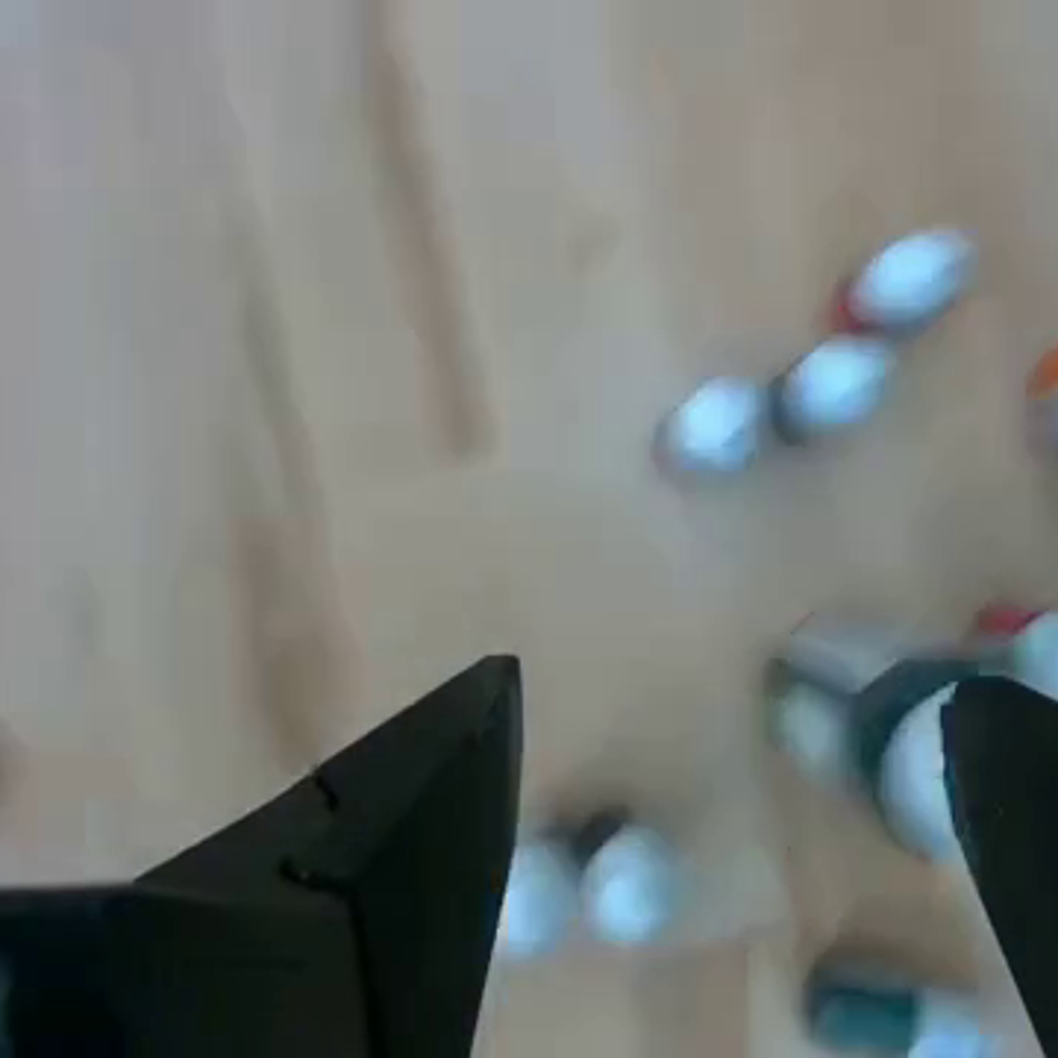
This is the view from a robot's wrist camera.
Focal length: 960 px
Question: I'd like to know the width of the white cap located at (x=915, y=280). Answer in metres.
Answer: 0.018 metres

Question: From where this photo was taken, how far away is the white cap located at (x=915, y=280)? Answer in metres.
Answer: 0.199 metres

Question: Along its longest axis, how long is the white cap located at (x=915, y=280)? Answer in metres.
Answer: 0.028 metres

